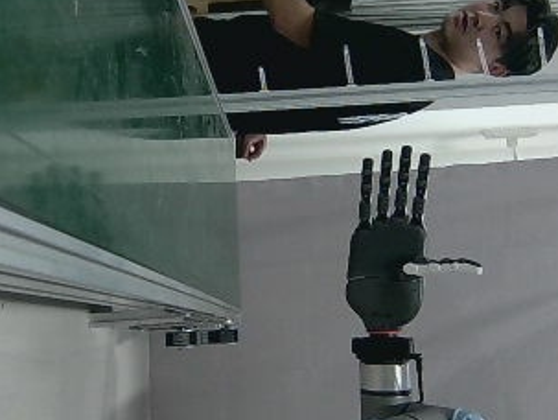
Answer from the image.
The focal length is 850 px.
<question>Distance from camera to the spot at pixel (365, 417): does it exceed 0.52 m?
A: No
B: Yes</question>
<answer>B: Yes</answer>
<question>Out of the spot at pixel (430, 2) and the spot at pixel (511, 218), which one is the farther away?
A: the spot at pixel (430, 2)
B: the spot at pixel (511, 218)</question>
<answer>A: the spot at pixel (430, 2)</answer>
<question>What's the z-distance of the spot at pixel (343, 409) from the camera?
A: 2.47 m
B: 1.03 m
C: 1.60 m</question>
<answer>C: 1.60 m</answer>
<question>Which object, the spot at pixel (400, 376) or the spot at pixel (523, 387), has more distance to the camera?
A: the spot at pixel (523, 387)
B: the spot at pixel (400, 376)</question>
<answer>A: the spot at pixel (523, 387)</answer>
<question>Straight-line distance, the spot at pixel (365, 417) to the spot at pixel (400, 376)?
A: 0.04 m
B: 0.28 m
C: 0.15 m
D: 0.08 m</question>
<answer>D: 0.08 m</answer>
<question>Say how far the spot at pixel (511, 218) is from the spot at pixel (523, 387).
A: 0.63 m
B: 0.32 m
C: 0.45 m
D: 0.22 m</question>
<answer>B: 0.32 m</answer>
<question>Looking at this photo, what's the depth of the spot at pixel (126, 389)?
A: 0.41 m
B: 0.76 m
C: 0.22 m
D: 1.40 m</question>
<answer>D: 1.40 m</answer>
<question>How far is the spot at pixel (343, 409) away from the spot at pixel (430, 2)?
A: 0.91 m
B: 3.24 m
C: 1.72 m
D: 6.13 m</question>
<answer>C: 1.72 m</answer>
